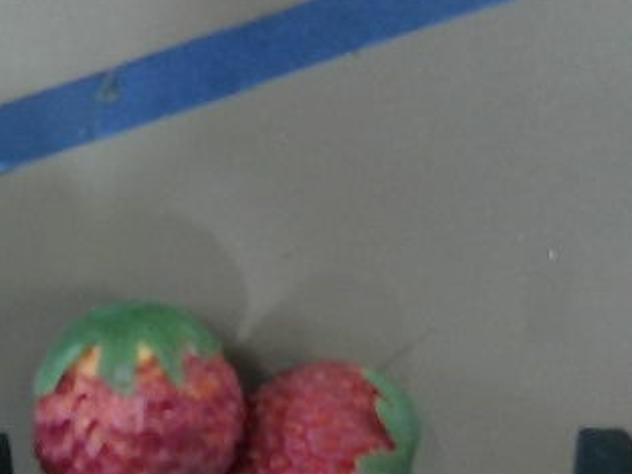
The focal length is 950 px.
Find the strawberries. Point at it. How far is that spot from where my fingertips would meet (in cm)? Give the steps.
Where the fingertips would meet: at (291, 455), depth ≈ 15.9 cm
Strawberries: at (138, 424), depth ≈ 13.4 cm
Ahead = object depth - fingertip depth = 13.4 - 15.9 = -2.5 cm
Right of the fingertips ≈ -2.4 cm
Down from the fingertips ≈ -1.1 cm
Total distance = √(ahead² + right² + down²) = √((-2.5)² + (-2.4)² + (-1.1)²) = 3.6 cm
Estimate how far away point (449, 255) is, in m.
0.162
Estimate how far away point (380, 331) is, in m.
0.164
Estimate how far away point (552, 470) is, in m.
0.181
